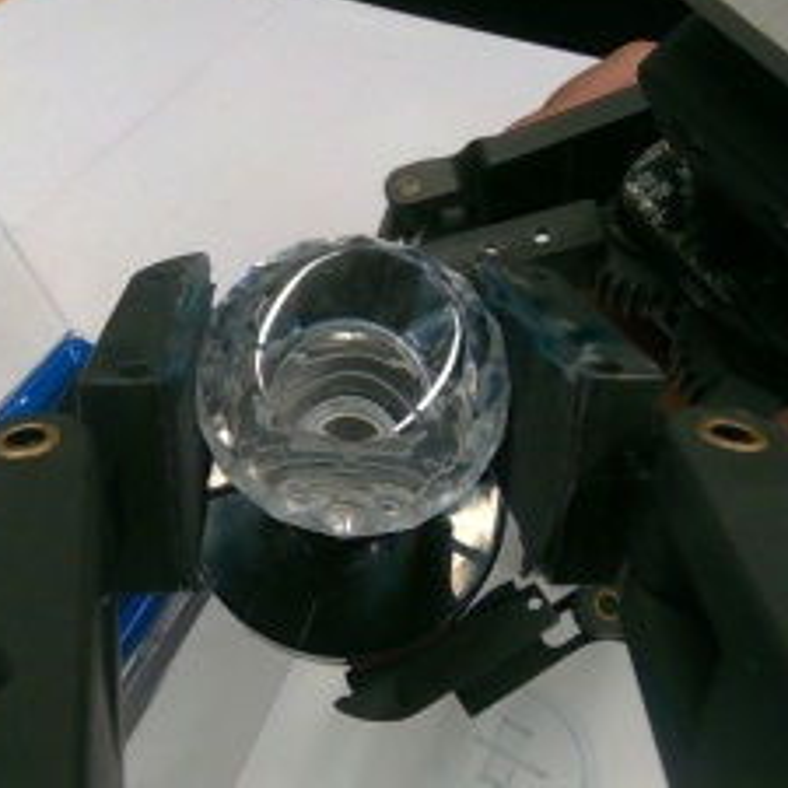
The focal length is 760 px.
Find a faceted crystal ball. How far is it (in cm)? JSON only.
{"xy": [348, 362], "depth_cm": 9.6}
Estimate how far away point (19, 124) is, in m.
0.386
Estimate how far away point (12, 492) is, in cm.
6.9
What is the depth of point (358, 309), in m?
0.098
